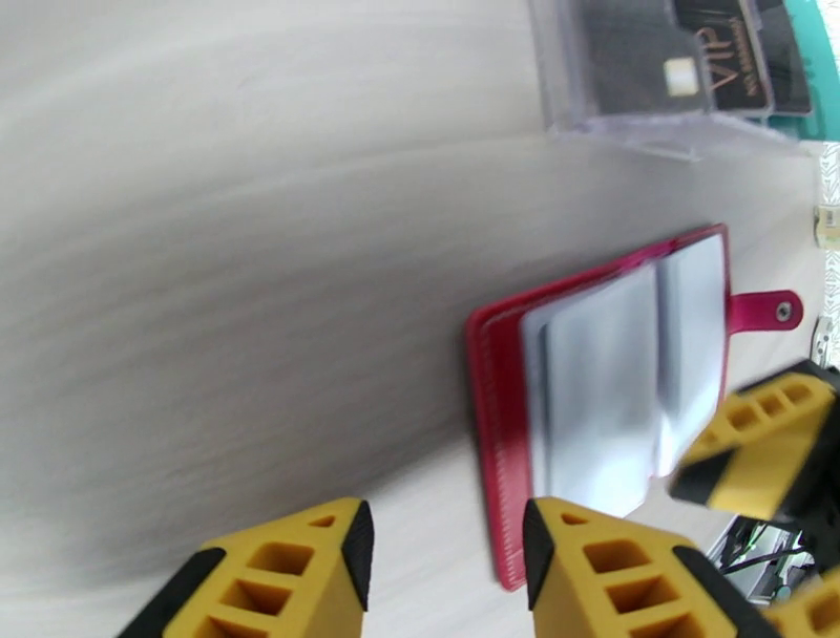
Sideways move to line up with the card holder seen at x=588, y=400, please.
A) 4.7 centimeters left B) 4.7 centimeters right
B) 4.7 centimeters right

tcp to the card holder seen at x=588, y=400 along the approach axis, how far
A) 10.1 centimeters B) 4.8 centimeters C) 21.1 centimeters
B) 4.8 centimeters

